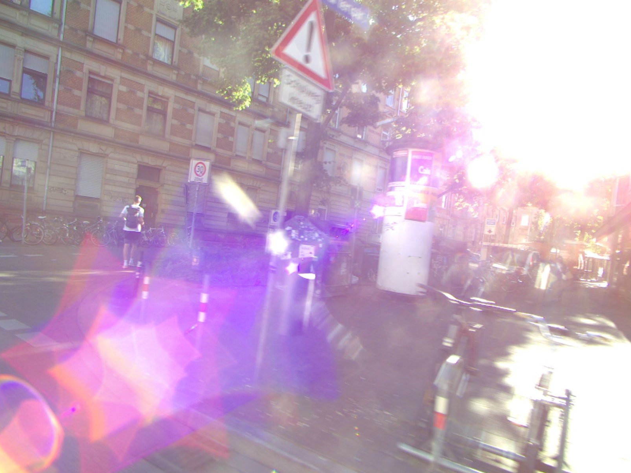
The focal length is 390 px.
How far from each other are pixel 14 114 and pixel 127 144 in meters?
4.57

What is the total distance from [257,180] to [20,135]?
40.2ft

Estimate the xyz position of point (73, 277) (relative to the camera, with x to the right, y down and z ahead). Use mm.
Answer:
(-5336, 878, 8675)

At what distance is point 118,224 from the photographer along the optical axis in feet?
65.6

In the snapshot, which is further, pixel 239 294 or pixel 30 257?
pixel 30 257

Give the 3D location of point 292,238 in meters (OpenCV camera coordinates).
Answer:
(-0.53, 0.05, 9.20)

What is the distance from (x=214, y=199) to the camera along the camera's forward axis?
23544mm

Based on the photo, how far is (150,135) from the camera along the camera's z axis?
2069 centimetres

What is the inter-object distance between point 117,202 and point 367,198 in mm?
19374

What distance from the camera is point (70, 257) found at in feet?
38.2

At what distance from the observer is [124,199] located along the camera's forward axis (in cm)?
2024

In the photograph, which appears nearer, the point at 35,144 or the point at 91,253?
the point at 91,253

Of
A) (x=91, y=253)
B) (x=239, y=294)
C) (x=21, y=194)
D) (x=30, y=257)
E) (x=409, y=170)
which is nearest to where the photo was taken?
(x=239, y=294)

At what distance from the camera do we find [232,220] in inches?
966

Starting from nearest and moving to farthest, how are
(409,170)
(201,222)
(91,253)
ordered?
1. (409,170)
2. (91,253)
3. (201,222)

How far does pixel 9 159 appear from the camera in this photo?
56.4 ft

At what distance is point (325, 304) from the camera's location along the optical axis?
27.4 ft

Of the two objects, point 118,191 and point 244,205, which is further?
point 244,205

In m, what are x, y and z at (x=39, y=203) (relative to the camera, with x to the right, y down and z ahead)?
(-12.48, -1.44, 17.89)

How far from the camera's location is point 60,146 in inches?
719

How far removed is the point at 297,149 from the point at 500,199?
77.8ft

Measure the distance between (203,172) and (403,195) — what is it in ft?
17.4

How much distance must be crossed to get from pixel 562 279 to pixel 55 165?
855 inches
